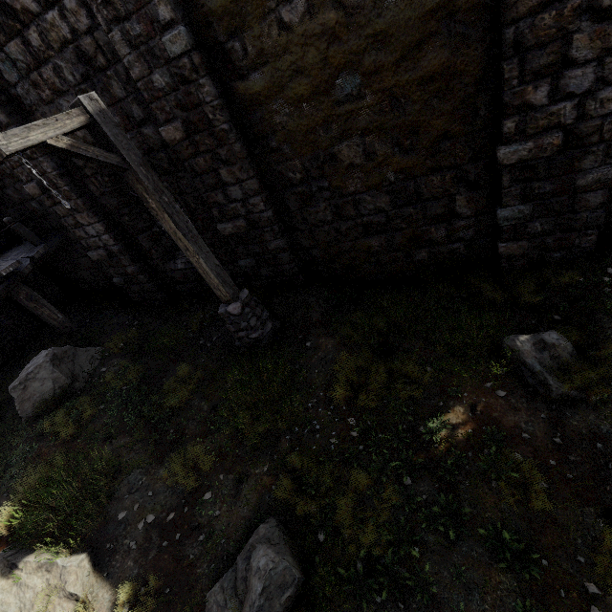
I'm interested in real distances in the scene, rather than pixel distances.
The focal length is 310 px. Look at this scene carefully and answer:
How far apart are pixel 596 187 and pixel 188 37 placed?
20.7ft

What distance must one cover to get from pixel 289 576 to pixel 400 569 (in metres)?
1.23

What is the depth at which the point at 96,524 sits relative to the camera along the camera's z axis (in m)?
4.48

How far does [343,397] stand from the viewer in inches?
190

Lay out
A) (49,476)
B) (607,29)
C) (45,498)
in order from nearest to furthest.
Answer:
(607,29), (45,498), (49,476)

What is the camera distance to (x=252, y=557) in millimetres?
3564

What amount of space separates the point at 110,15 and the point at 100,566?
782 cm

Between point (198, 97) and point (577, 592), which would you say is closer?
point (577, 592)

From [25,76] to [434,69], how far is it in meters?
7.50

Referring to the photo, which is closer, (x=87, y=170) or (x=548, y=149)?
(x=548, y=149)

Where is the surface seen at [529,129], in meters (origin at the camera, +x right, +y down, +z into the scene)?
(3.03, -2.40, 4.16)

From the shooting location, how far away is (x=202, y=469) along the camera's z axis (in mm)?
5035

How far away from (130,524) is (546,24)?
8290 millimetres

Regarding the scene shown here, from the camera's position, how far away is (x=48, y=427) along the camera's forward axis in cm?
596

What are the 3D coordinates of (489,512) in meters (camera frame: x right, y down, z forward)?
(2.14, 2.40, 3.57)

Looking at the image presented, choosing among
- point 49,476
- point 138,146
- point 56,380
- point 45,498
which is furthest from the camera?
point 56,380

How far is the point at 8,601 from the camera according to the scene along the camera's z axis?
3627 mm

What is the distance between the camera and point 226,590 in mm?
3646

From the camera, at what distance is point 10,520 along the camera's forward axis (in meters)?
4.29

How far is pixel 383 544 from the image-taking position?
134 inches

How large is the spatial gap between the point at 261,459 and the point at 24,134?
5193mm

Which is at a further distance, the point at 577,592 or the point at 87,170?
the point at 87,170

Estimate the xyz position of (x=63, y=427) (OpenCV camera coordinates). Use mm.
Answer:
(-4858, 2444, 6133)
